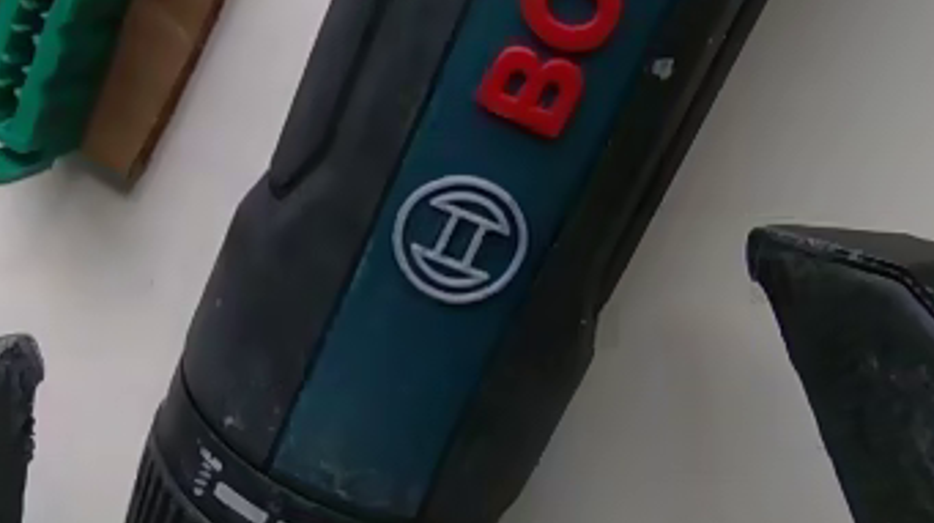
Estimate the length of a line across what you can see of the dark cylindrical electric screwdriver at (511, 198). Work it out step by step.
Actual span ≈ 3.4 cm
Edges: (302, 84), (626, 261)
Apparent span = √((626 - 302)² + (261 - 84)²) = 369 px
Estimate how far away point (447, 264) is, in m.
0.094
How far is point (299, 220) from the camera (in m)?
0.098
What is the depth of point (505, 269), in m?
0.093
